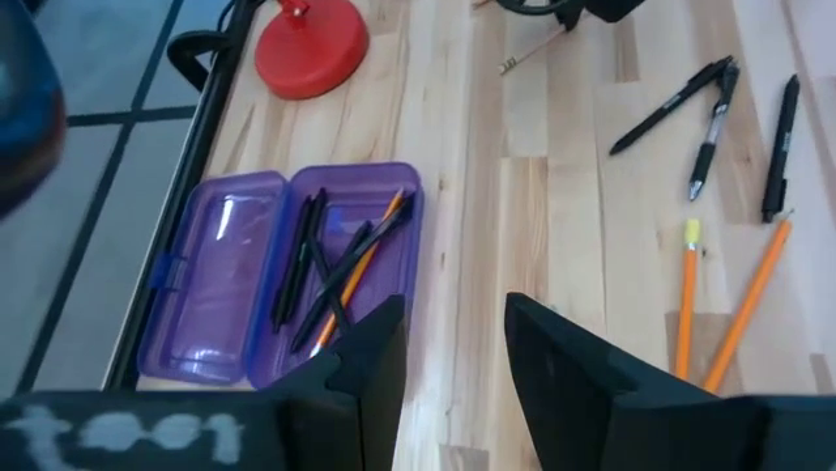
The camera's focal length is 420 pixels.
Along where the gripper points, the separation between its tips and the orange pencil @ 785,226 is 21.5 cm.
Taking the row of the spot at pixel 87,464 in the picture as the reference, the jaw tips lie above it.
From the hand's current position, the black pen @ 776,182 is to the right.
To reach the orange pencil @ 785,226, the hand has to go right.
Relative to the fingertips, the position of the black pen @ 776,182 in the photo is higher.
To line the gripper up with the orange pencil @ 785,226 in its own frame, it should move 27.4 cm right and 4.7 cm down.
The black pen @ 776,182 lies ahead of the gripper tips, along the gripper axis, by 23.7 cm.
